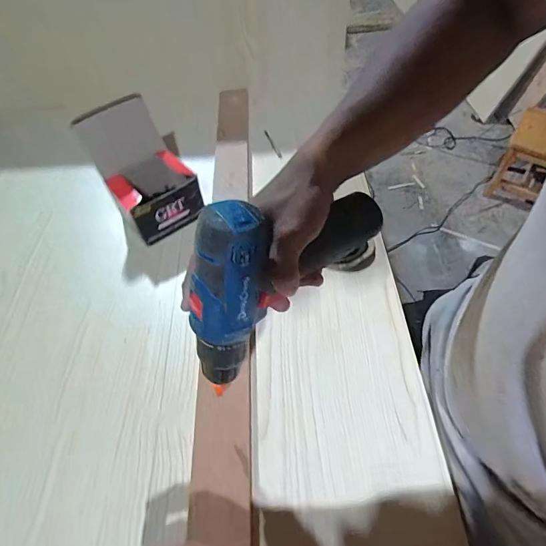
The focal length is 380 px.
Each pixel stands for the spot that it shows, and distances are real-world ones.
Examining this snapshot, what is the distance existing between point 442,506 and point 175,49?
1.028m

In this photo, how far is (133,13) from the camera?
834mm

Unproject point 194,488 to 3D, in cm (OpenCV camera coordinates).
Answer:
(-8.0, 22.0, 39.0)

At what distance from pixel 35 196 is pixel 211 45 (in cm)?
52.2

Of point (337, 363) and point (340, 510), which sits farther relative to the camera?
point (337, 363)

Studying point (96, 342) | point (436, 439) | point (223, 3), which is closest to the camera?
point (436, 439)

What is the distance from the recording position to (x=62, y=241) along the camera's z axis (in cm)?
61.4

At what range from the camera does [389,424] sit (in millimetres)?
461

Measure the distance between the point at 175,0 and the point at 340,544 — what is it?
3.122ft

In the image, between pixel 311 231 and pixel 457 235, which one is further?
pixel 457 235

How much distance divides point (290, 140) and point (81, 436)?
96.2cm

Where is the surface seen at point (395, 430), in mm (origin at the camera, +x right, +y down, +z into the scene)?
(147, 189, 457)

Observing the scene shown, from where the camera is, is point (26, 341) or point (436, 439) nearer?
point (436, 439)

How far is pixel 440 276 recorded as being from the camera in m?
1.487

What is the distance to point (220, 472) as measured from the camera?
399 mm

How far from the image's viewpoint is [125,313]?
0.537 meters

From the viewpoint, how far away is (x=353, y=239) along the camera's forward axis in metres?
0.341

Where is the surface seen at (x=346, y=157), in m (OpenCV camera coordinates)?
(0.061, -0.097, 0.321)

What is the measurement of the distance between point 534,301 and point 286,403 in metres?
0.289

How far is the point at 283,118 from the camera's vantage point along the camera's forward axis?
110.3 centimetres

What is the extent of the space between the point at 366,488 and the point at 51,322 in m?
0.454

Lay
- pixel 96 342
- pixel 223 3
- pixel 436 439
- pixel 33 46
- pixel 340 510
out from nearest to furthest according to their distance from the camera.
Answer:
1. pixel 340 510
2. pixel 436 439
3. pixel 96 342
4. pixel 223 3
5. pixel 33 46

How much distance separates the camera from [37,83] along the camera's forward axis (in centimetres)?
101.1
